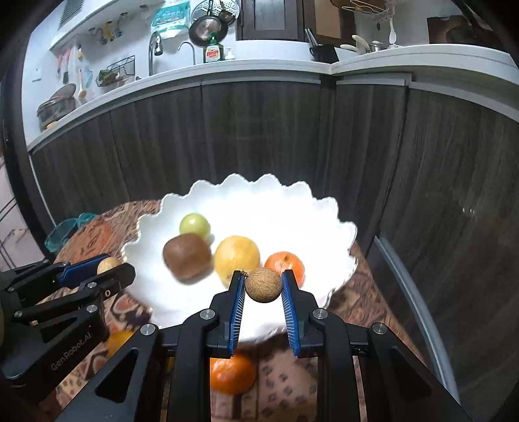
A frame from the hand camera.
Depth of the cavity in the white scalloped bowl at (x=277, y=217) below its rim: 6 cm
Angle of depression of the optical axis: 34°
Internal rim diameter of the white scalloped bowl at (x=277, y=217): 27 cm
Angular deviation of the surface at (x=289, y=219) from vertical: 48°
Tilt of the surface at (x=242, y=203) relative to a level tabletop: 44°
